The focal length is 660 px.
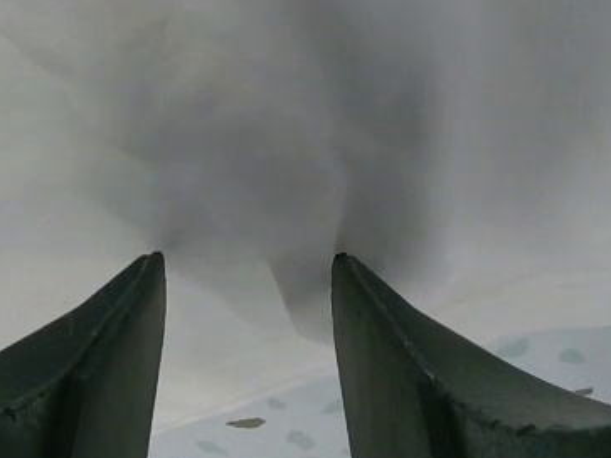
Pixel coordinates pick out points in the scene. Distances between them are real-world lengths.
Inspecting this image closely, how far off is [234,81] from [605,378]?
16.3 centimetres

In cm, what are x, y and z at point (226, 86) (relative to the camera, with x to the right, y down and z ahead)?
(-1.5, -2.7, 12.2)

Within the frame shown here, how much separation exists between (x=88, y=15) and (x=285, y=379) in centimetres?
13.3

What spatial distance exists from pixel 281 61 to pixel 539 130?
0.183ft

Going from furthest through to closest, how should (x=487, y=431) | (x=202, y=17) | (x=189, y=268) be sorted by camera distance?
(x=189, y=268)
(x=202, y=17)
(x=487, y=431)

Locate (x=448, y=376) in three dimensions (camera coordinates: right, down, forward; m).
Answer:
(0.017, 0.018, 0.083)

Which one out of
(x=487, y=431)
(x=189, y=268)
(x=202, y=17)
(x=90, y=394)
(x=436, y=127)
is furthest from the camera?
(x=189, y=268)

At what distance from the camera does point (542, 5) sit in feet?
0.376

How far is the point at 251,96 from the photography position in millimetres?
125

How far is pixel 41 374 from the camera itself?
0.078 m

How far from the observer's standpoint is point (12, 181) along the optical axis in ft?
0.448

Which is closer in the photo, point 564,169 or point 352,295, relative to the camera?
point 352,295

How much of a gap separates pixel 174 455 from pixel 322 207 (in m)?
0.140

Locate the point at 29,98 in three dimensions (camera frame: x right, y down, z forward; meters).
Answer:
(-0.053, -0.025, 0.121)

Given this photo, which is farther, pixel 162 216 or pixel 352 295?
pixel 162 216

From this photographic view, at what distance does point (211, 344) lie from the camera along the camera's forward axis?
0.623 ft

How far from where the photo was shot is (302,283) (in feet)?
0.559

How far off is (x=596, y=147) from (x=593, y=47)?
26mm

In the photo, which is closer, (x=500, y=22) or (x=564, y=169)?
(x=500, y=22)

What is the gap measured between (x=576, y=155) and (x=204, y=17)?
83 millimetres

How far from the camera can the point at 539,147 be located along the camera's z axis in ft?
0.461

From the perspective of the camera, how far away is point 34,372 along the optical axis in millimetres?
78

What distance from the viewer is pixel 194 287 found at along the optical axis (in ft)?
0.553
